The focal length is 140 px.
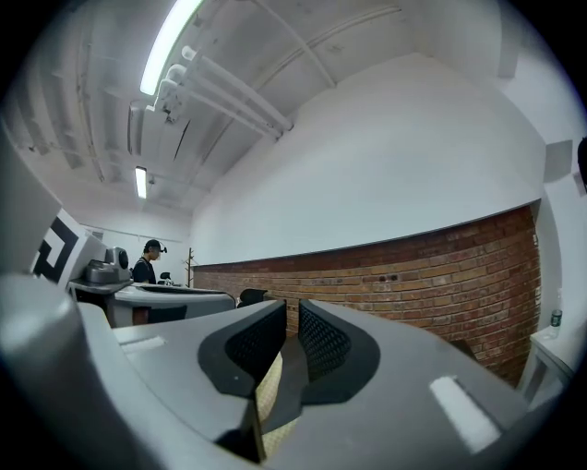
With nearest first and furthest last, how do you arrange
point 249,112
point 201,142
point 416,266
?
point 416,266 → point 249,112 → point 201,142

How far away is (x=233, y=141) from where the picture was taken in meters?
1.735

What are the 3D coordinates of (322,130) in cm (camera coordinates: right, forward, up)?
(26.0, 105.2, 92.7)

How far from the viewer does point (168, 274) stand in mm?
2599

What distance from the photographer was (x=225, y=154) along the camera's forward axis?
1946 millimetres

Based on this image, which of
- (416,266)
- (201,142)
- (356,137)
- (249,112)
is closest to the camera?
(416,266)

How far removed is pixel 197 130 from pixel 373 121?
220.9 cm

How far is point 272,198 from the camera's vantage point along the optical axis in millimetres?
1336

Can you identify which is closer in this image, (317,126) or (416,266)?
(416,266)

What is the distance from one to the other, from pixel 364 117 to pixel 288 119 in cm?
97.0

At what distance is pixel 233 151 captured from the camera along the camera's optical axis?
1917mm

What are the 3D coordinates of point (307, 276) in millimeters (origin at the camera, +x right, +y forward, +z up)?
(118, 1128, -345)

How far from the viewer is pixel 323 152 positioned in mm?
1023

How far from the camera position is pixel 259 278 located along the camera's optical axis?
1.507 metres

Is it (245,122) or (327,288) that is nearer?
(327,288)

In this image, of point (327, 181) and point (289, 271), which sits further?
point (289, 271)

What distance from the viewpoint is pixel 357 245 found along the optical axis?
795 mm

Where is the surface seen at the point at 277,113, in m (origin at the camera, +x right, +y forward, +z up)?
(-0.165, 1.152, 1.253)

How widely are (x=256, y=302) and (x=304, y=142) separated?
1.565 m

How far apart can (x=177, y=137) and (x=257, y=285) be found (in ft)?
6.622

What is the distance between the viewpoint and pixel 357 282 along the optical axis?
0.873m

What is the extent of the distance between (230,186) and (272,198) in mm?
1170

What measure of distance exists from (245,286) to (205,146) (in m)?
2.218
